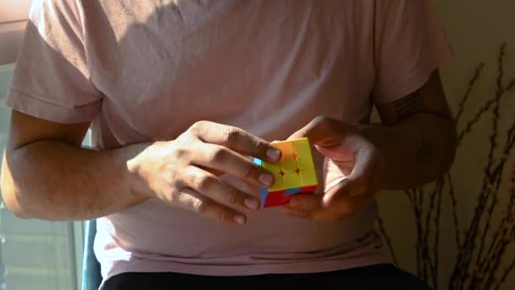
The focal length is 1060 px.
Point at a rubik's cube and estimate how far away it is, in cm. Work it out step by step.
Pixel: (290, 173)
Opposite edges: (272, 206), (307, 138)
Size in pixels = √((307 − 272)² + (206 − 138)²) = 76 px
True size ≈ 7.6 cm
Depth = focal length × true size / size in pixels = 1060 × 7.6 / 76 = 106.0 cm
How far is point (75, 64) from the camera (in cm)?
118.9
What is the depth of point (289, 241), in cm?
123.4
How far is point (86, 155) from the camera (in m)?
1.205
